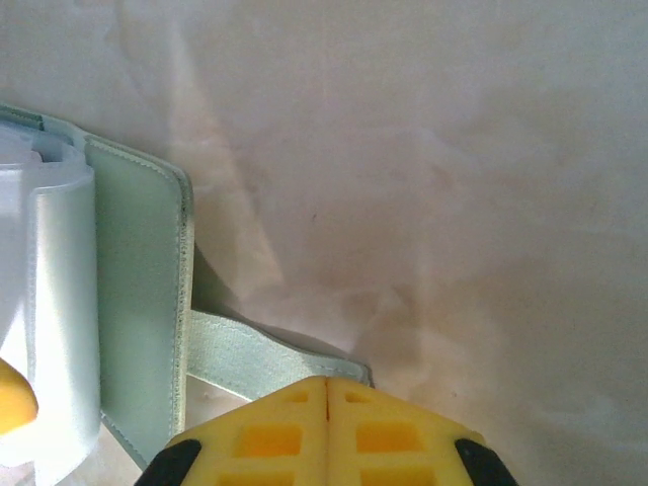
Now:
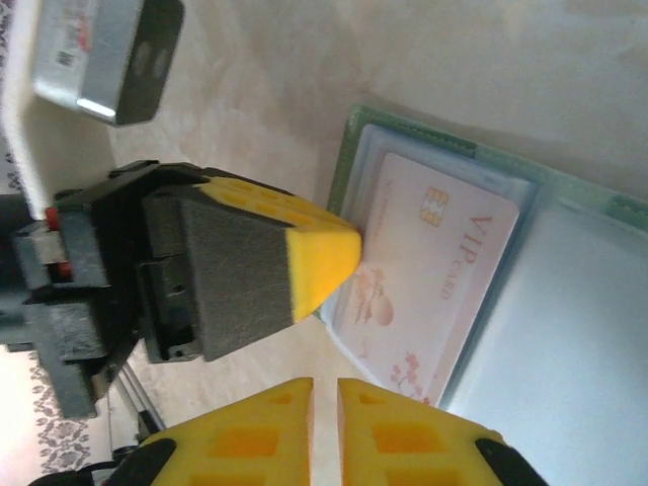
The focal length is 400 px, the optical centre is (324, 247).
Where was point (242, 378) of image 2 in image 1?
out of view
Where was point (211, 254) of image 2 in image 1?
out of view
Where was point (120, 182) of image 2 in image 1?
out of view
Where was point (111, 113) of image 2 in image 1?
moved
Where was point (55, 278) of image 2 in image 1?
out of view
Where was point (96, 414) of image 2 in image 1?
out of view
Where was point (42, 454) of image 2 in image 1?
out of view
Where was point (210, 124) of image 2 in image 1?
out of view
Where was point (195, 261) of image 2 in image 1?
out of view
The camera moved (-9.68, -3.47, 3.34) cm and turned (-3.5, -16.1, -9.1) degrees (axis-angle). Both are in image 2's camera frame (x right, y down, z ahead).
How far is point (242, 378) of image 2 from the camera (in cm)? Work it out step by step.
In image 1: out of view, so can't triangulate
Depth ≈ 28.4 cm
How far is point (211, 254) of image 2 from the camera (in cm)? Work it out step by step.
In image 1: out of view, so can't triangulate
Depth ≈ 12.8 cm
